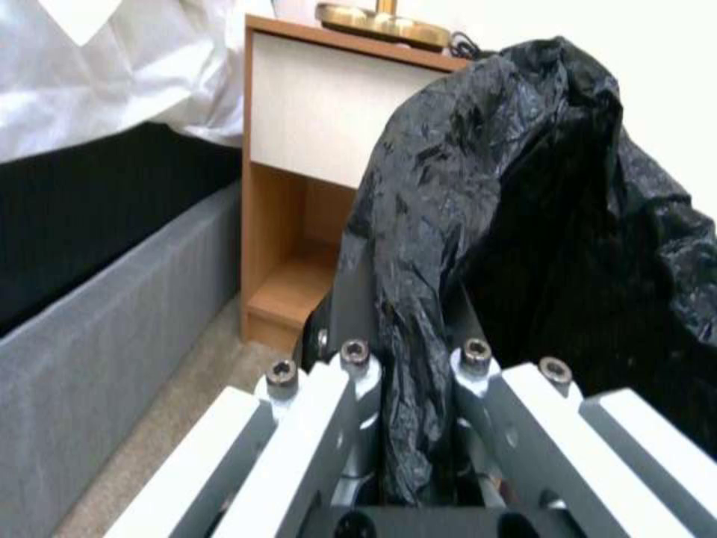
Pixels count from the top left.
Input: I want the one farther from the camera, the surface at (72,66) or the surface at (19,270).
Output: the surface at (19,270)
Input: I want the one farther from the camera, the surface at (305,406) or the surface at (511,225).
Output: the surface at (511,225)
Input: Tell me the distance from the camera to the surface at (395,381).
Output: 3.7 inches
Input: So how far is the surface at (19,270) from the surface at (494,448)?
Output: 18.4 inches
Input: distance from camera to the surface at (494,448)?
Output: 3.4 inches
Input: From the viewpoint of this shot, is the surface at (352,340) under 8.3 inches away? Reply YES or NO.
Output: YES
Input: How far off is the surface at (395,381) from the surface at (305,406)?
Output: 1.0 inches
